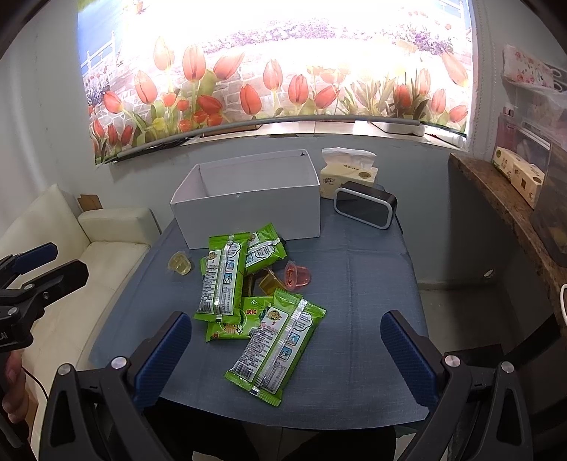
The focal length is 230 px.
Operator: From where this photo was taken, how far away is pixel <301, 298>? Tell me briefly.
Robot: 0.319m, roughly.
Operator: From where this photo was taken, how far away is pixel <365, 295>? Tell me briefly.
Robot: 0.344m, roughly.
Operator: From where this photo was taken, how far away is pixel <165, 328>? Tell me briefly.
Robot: 0.085m, roughly.
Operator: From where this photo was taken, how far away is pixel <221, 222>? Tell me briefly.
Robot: 0.432m, roughly.
